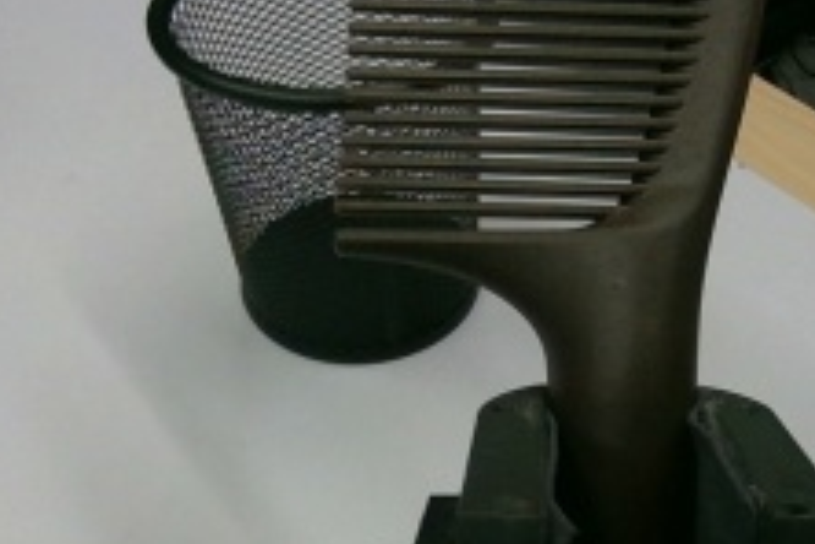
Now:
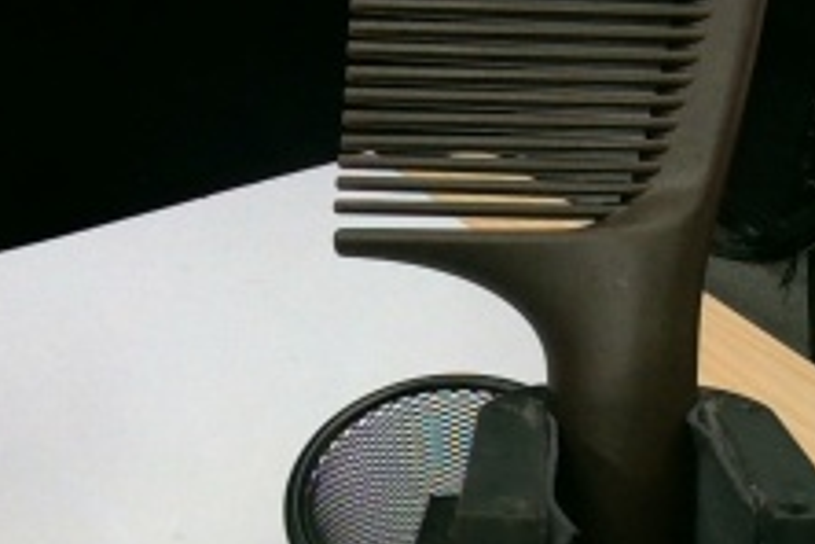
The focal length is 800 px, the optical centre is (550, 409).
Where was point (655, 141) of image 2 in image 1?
moved
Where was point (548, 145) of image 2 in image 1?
moved
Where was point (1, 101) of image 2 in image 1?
out of view
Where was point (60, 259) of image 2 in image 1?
out of view
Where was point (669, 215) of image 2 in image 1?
moved
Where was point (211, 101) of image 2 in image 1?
out of view
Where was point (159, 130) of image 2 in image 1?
out of view
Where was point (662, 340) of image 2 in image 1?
on the gripper
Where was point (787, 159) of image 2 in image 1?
out of view
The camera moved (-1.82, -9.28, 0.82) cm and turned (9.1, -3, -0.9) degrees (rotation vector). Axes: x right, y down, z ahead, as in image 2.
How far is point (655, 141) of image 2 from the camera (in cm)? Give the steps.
In image 1: it moved, so can't triangulate
Depth by eye ≈ 7.7 cm
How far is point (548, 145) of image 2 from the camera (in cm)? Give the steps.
In image 1: it moved, so can't triangulate
Depth by eye ≈ 7.8 cm
